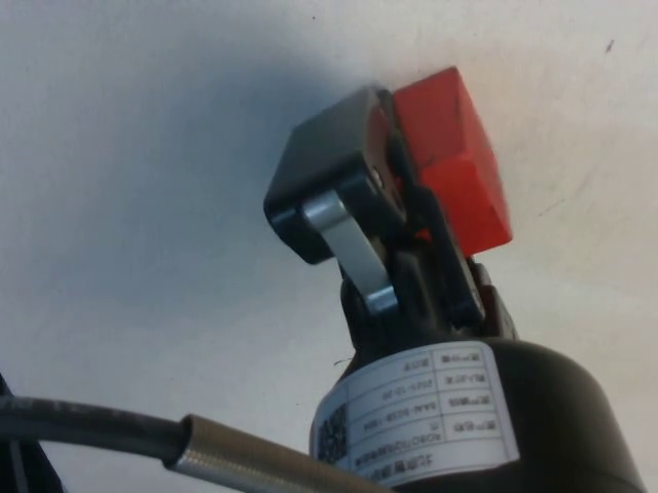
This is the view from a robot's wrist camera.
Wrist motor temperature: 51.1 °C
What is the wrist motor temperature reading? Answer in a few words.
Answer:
51.1 °C
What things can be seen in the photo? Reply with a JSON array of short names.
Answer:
["red block", "black gripper", "white printed label", "dark cable", "pale surface"]
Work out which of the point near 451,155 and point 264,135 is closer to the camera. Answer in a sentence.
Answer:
Of the point near 451,155 and point 264,135, the lower depth value goes to the point near 451,155.
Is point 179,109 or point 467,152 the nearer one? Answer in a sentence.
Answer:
From the camera's viewpoint, the closer of point 179,109 and point 467,152 is point 467,152.
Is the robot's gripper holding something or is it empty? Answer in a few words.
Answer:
Not clear from this view
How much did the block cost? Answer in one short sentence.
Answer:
The photo can't show what the block cost.
